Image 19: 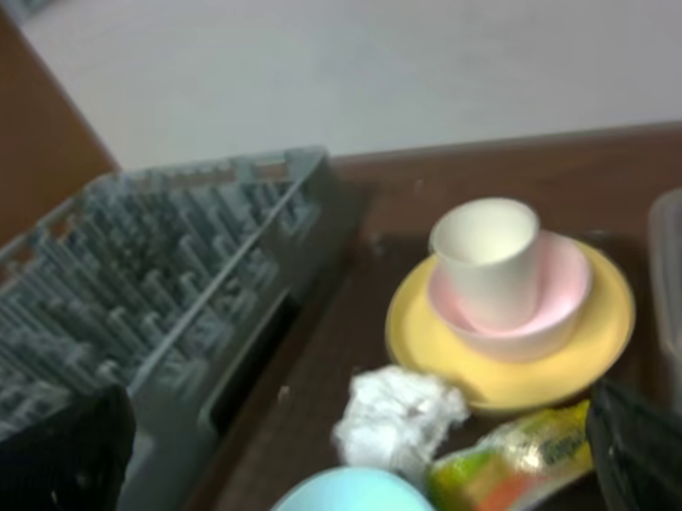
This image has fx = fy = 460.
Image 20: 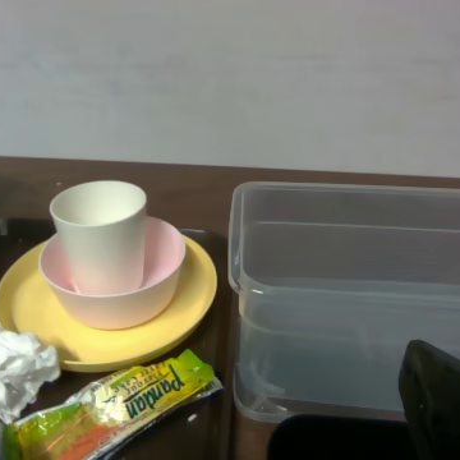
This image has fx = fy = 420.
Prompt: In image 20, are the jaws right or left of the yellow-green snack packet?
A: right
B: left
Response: A

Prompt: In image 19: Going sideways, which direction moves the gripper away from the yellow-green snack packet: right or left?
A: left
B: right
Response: A

